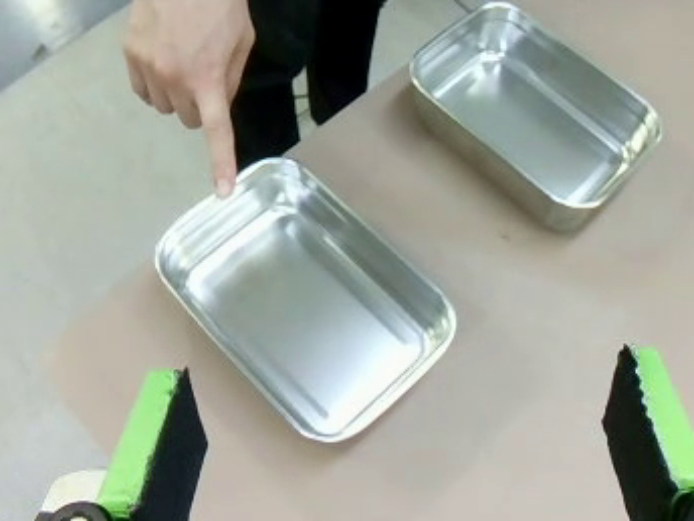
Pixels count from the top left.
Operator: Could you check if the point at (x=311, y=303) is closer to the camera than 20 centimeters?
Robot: no
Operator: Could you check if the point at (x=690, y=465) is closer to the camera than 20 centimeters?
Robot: yes
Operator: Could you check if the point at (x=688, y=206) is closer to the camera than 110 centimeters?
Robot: yes
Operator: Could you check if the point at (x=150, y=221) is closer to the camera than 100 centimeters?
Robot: no
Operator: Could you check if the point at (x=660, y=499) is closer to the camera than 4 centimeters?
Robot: no
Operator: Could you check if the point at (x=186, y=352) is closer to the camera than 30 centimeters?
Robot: no
